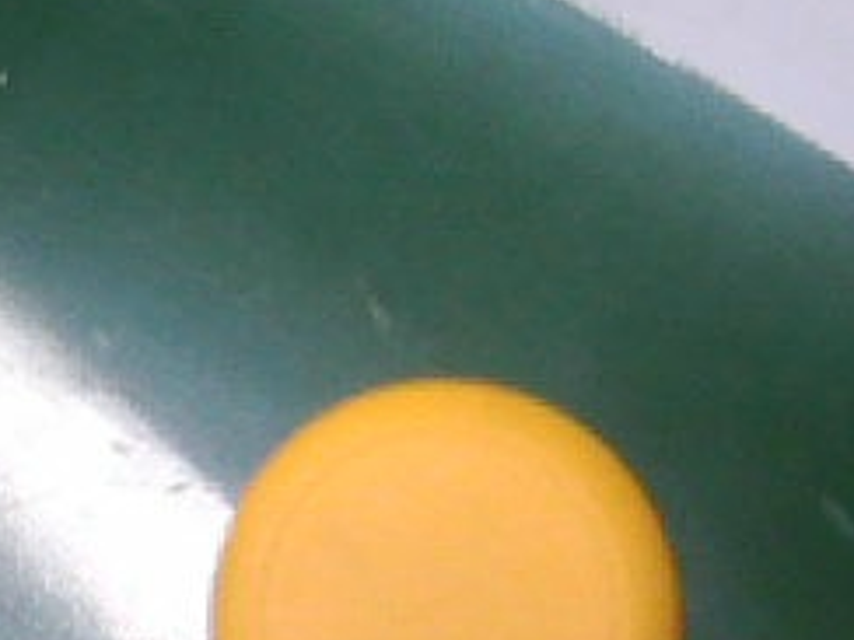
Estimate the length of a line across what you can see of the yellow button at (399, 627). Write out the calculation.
Physical span ≈ 3.5 cm
Opposite edges: (215, 627), (680, 627)
Span in the image = 680 - 215 = 465 px
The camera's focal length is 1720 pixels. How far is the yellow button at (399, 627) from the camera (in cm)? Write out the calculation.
Depth = focal length · physical span / span in the image = 1720 · 3.5 / 465 = 12.9 cm
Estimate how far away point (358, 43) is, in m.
0.230
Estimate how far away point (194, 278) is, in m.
0.223
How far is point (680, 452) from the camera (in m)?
0.210
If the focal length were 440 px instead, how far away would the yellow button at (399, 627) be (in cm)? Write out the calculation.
Depth = focal length · physical span / span in the image = 440 · 3.5 / 465 = 3.3 cm
